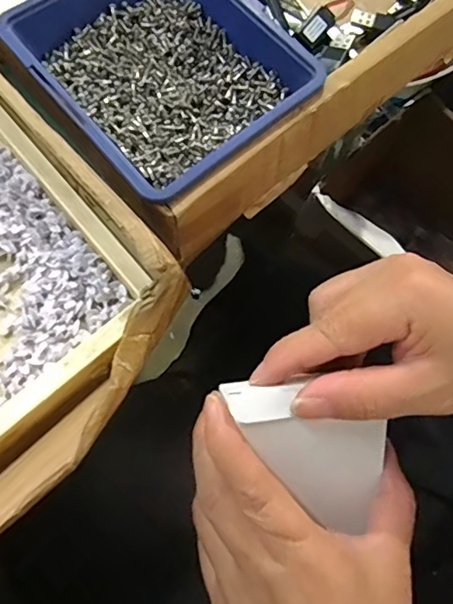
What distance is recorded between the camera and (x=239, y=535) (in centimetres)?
24.2

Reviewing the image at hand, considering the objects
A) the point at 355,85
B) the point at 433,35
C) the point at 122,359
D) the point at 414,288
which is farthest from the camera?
the point at 433,35

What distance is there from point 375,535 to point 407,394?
0.232 ft

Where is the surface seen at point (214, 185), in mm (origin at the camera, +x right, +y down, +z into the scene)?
(-6, -57, 247)

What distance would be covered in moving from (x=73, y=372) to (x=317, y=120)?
0.18 metres

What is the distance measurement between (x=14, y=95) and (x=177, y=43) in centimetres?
10.1

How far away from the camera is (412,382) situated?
0.23m

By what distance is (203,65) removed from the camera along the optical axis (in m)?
0.29

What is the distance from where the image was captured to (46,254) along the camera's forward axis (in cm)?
27.1

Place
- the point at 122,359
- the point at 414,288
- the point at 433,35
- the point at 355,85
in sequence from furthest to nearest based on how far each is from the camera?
the point at 433,35
the point at 355,85
the point at 122,359
the point at 414,288

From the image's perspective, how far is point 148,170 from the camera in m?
0.26

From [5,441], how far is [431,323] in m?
0.19

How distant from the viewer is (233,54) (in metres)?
0.29

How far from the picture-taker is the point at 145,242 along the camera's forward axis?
23.6cm

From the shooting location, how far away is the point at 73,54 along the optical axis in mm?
279

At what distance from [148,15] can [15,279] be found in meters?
0.17

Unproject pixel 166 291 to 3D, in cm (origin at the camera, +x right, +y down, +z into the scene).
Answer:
(-2.8, -0.7, 24.6)

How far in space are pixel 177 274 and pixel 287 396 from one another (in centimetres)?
7.3

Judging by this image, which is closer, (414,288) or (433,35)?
(414,288)

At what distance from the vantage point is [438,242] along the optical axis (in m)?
0.99

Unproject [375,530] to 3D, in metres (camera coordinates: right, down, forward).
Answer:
(0.066, 0.098, 0.257)

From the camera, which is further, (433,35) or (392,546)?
(433,35)

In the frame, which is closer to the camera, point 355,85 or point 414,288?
point 414,288
